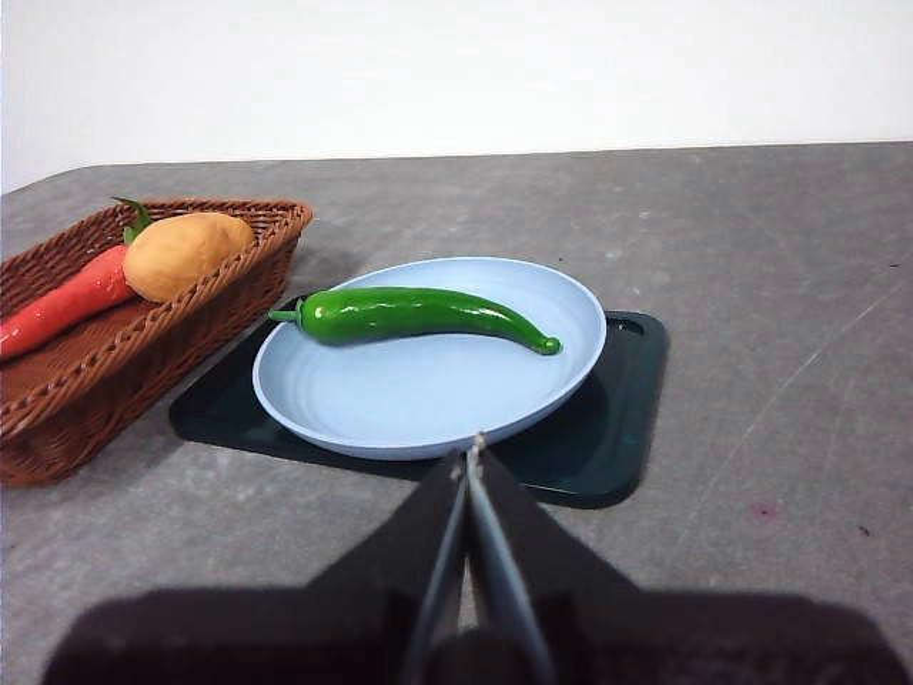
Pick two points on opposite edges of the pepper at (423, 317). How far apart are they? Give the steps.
True size ≈ 14.6 cm
Edges: (294, 310), (532, 323)
Size in pixels = √((532 - 294)² + (323 - 310)²) = 238 px
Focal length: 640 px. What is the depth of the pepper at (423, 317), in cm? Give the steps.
Distance from the camera = focal length · true size / size in pixels = 640 · 14.6 / 238 = 39.3 cm
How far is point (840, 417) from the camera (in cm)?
31.2
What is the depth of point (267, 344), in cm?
37.8
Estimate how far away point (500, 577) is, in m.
0.091
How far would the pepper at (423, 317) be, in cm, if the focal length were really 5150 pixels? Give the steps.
Distance from the camera = focal length · true size / size in pixels = 5150 · 14.6 / 238 = 315.9 cm
